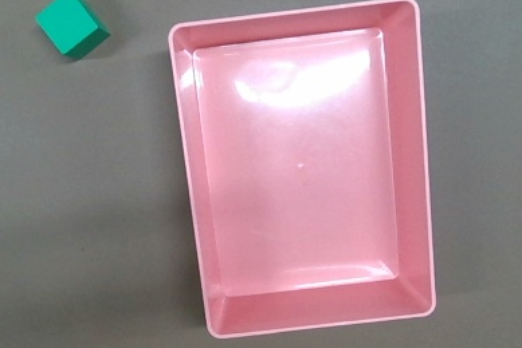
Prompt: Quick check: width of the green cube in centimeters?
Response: approximately 5.4 centimeters

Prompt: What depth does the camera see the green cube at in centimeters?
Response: approximately 54.2 centimeters

